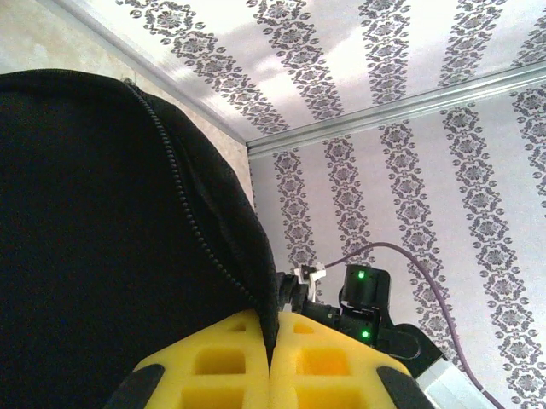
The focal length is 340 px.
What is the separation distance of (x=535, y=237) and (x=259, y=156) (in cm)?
62.6

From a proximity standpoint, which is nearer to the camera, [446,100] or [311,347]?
[311,347]

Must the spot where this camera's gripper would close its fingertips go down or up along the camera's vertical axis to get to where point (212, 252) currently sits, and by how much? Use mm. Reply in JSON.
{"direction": "up", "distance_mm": 22}

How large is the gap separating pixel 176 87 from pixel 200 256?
528 millimetres

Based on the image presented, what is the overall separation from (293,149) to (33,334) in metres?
0.786

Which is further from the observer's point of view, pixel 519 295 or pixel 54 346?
pixel 519 295

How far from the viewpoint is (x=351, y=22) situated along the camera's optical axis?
48.7 cm

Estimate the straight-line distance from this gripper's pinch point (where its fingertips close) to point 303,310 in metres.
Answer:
0.441

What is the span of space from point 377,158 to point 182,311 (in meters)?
0.749

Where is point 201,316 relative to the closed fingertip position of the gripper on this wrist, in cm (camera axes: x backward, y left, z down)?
(-0.5, 2.0, -0.2)

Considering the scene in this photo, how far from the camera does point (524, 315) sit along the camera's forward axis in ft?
2.116

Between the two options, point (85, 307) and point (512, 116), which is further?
point (512, 116)

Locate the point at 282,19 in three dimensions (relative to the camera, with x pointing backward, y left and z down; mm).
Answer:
(-462, -22, -261)

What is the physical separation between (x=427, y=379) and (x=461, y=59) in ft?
1.823

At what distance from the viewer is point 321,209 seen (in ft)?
2.671

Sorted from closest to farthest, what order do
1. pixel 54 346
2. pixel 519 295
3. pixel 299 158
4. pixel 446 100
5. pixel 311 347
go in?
pixel 311 347
pixel 54 346
pixel 519 295
pixel 446 100
pixel 299 158

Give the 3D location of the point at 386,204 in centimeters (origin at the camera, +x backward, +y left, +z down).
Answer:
(-76.1, -27.0, -0.7)

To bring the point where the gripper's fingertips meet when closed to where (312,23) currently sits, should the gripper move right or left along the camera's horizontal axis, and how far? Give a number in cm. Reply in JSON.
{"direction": "right", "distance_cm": 6.4}

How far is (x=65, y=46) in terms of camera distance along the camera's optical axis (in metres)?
0.353

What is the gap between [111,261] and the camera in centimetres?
11.1

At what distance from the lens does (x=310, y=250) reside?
81.1 centimetres

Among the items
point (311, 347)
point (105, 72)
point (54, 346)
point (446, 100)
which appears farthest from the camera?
point (446, 100)

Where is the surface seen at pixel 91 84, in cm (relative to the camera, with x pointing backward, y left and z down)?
(-11.2, 5.9, -4.1)

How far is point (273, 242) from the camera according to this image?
33.31 inches

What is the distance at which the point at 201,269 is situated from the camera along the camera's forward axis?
0.322 feet

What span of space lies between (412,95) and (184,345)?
793mm

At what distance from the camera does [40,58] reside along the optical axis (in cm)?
32.2
